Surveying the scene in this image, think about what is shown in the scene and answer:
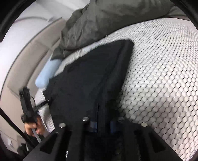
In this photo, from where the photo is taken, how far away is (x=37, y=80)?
0.709 metres

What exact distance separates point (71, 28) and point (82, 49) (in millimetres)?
291

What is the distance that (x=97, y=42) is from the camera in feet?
1.356

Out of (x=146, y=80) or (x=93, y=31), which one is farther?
(x=93, y=31)

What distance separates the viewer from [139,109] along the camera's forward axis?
0.360ft

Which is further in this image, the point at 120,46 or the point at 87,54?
the point at 87,54

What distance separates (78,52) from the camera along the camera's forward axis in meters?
0.534

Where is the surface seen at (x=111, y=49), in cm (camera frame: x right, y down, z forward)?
(2.8, -9.8, 19.6)

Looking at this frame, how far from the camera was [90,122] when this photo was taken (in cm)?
7.7

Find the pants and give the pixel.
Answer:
(88,76)

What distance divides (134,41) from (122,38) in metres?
0.077

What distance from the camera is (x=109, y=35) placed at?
36.2 centimetres

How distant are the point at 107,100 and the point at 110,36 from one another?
0.351 meters

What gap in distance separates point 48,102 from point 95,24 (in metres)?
0.496

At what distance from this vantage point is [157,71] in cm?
11.8

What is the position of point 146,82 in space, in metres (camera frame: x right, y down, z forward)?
(0.084, -0.006, 0.124)

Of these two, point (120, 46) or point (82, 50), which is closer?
point (120, 46)

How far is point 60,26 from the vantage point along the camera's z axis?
3.796ft
